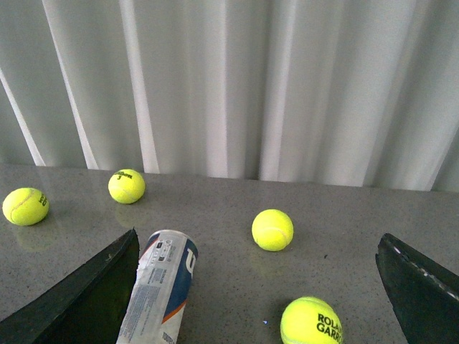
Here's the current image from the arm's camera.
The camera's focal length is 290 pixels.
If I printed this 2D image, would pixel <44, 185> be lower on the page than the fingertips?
No.
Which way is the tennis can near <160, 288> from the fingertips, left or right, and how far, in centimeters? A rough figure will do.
The TCP must translate sideways to align with the tennis can near <160, 288>, by 9 cm to the left.
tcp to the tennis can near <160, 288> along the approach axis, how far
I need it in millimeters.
The axial distance from the jaws to the tennis can near <160, 288> is 138 mm.
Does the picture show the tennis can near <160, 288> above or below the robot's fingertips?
In the picture, the tennis can near <160, 288> is below the robot's fingertips.
